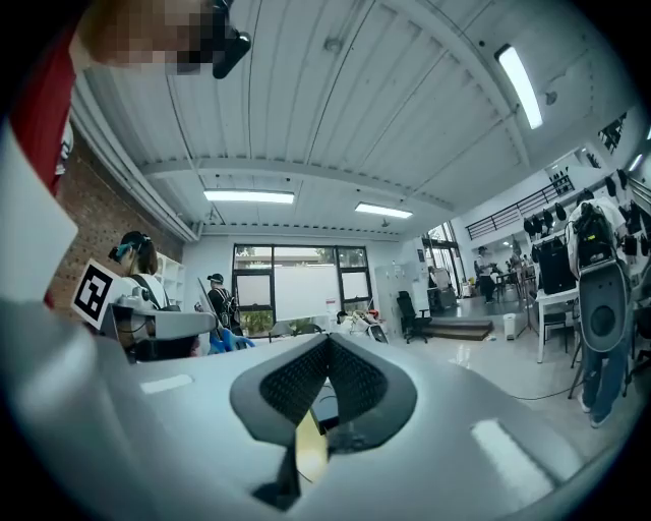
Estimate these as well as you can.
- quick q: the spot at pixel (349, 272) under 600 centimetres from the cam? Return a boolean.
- True
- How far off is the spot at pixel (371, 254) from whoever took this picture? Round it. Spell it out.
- Four hundred seventeen centimetres.
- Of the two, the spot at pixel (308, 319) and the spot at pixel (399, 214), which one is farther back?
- The spot at pixel (308, 319).
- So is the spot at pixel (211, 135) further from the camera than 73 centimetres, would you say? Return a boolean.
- True
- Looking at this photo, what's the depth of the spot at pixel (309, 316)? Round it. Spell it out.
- Three hundred forty-four centimetres.
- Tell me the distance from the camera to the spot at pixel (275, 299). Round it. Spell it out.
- Three hundred twenty-nine centimetres.
